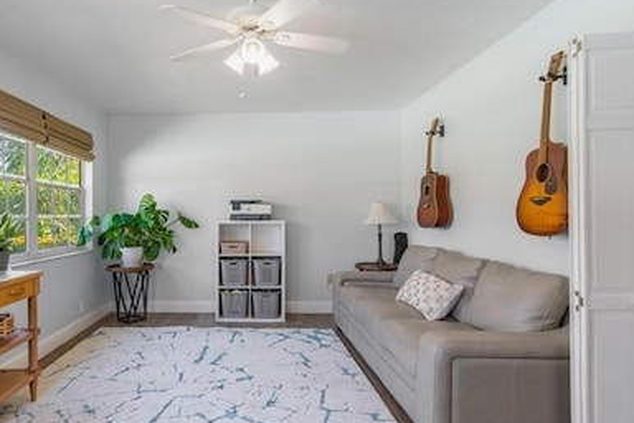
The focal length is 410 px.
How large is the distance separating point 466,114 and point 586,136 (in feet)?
5.73

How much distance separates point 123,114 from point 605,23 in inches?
174

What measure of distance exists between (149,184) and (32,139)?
1784 mm

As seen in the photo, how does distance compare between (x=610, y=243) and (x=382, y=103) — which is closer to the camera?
(x=610, y=243)

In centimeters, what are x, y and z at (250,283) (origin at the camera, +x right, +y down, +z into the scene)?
(-81, 82, 455)

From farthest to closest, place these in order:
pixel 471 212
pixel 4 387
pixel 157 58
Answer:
pixel 471 212
pixel 157 58
pixel 4 387

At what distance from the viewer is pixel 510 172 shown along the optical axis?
10.4 ft

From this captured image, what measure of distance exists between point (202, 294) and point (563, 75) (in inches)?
156

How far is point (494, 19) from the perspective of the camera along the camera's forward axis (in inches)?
114

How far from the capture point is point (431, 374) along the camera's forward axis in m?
2.19

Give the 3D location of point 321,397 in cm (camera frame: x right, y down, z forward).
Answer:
(-1, 122, 273)

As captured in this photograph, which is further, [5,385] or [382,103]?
[382,103]

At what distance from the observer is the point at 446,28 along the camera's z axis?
297 cm

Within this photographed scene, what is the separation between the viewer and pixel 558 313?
2502 mm

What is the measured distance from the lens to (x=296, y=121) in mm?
5022

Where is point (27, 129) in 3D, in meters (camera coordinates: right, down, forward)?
(-2.35, -0.66, 2.87)

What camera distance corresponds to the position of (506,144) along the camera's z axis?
323 cm

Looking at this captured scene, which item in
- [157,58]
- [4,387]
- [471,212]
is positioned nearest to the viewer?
[4,387]

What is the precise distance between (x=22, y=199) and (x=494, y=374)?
3.58 metres

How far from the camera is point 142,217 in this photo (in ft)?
14.1

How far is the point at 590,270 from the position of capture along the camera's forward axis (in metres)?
2.09

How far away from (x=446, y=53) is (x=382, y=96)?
3.82 feet

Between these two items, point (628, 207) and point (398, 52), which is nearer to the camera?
point (628, 207)
